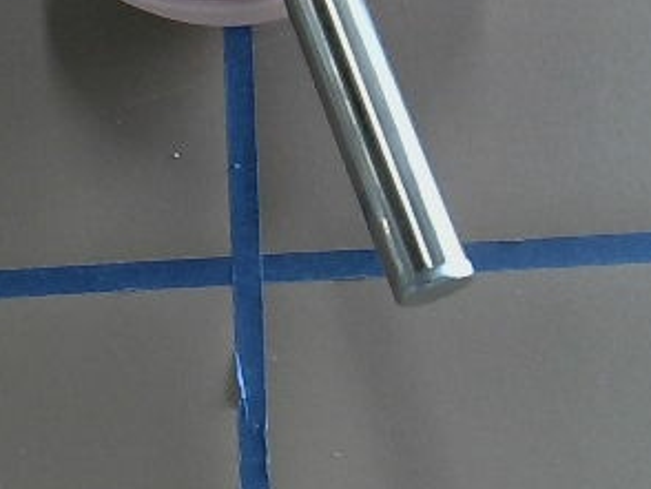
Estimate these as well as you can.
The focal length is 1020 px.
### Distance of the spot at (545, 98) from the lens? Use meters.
0.357 m, roughly.

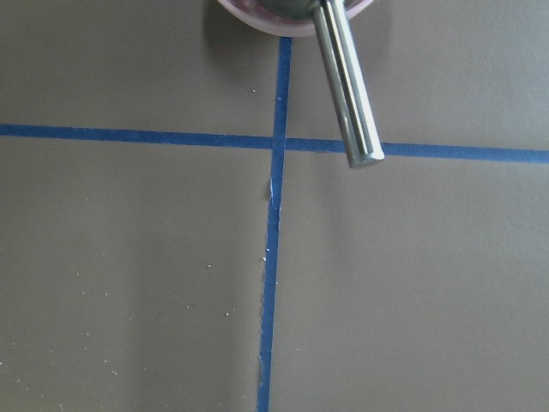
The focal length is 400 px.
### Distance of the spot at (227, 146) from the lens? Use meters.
0.326 m, roughly.

